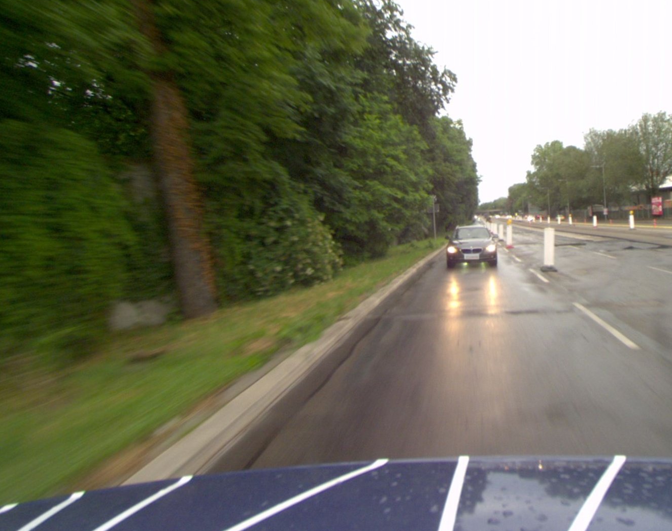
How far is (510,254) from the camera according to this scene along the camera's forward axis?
19308 millimetres

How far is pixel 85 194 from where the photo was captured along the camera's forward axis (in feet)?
31.4

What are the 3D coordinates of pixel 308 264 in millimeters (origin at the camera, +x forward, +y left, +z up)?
(14593, 616, 44)

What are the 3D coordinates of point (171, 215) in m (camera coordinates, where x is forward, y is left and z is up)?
(12.05, 3.52, 1.20)

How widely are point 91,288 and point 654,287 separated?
10816 millimetres

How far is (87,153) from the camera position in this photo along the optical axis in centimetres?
1021

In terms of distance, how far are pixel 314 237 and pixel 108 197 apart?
5.80 meters

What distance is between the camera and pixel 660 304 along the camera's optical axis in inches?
275

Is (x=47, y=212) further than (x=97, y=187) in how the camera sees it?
No

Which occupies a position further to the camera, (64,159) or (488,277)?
(488,277)

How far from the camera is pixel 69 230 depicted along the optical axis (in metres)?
9.16

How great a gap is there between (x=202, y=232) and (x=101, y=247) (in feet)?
8.59

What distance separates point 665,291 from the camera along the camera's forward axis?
8.07 m

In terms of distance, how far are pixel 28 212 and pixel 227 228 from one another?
457cm

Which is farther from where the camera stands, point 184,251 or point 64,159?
point 184,251

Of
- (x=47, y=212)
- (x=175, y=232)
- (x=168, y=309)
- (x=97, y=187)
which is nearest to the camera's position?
(x=47, y=212)

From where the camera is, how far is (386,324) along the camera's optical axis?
7814 millimetres

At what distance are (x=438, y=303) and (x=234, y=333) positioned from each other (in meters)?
3.90

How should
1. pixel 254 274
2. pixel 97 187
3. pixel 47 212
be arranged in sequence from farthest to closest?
pixel 254 274
pixel 97 187
pixel 47 212

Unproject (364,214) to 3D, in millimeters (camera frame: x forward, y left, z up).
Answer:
(20179, -1384, 2196)

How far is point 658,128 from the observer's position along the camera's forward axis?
55740 mm

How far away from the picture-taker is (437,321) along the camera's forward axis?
7733 mm

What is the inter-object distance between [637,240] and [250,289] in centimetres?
1999
